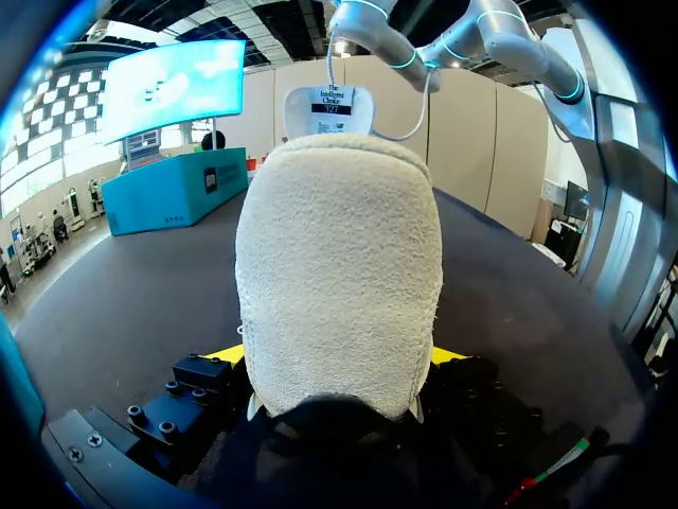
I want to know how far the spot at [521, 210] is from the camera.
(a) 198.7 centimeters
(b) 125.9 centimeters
(a) 198.7 centimeters

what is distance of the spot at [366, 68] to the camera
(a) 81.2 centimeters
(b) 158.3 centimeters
(b) 158.3 centimeters

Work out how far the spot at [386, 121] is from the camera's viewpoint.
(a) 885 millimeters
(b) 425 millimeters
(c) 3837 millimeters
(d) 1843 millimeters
(d) 1843 millimeters

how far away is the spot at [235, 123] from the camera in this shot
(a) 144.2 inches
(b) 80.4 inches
(b) 80.4 inches

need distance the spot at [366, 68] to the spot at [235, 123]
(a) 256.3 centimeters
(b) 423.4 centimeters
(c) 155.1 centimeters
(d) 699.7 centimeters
(c) 155.1 centimeters

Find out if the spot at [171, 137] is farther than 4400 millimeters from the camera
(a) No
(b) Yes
(a) No

